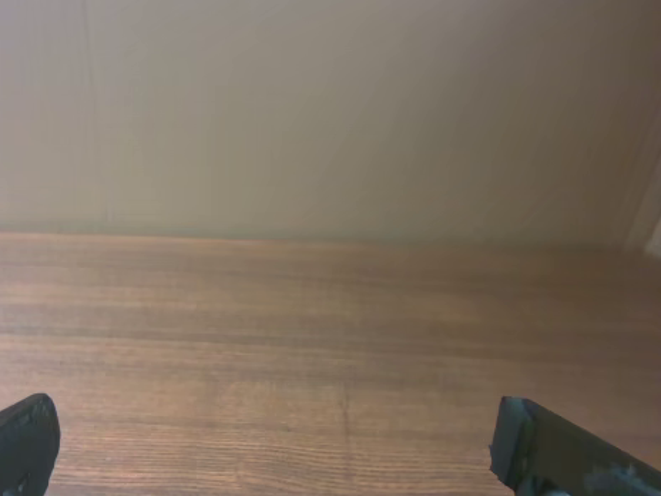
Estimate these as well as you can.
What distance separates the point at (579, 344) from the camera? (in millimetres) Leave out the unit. 471
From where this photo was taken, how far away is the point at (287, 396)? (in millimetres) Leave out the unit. 363
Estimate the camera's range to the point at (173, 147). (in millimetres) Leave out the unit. 583
